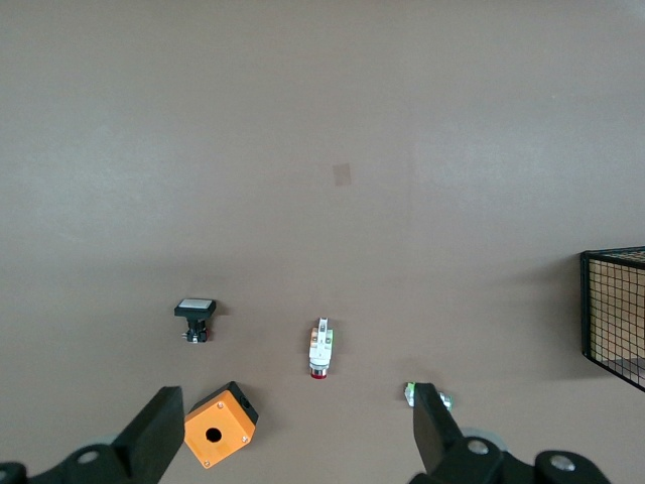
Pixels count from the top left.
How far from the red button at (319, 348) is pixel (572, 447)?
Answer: roughly 41.9 centimetres
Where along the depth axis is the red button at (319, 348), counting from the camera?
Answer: roughly 54.1 centimetres
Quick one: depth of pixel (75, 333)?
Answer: roughly 58.1 centimetres
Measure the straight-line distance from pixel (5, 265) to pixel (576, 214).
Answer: roughly 83.3 centimetres
